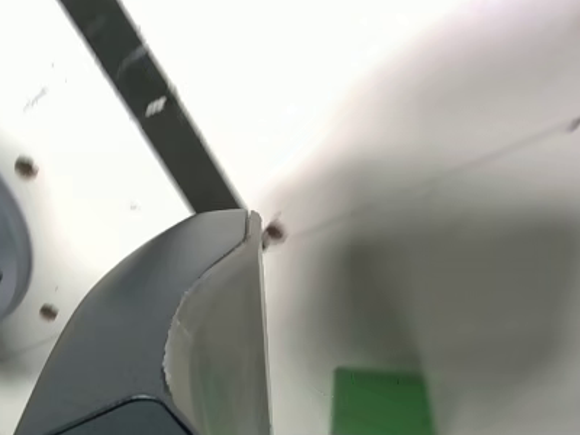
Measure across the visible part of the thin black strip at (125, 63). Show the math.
True size ≈ 1.8 cm
Endpoints: (107, 75), (148, 49)
Size in the image = √((148 − 107)² + (75 − 49)²) = 49 px
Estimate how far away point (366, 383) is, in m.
0.25
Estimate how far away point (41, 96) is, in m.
0.21
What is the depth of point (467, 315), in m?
0.23
